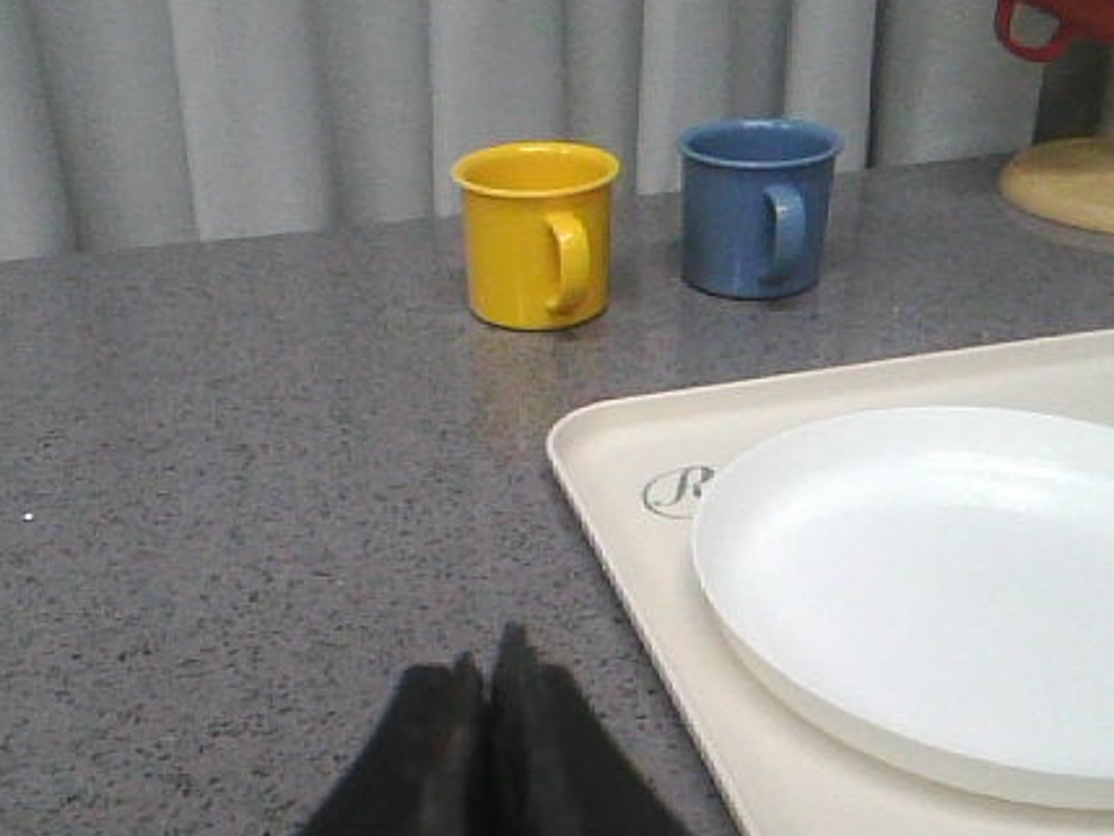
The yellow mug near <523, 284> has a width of 7 cm.
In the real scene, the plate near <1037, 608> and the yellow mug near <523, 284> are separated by 27 cm, point to point.
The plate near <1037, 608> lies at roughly 38 cm from the camera.
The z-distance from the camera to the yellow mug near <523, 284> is 58 cm.
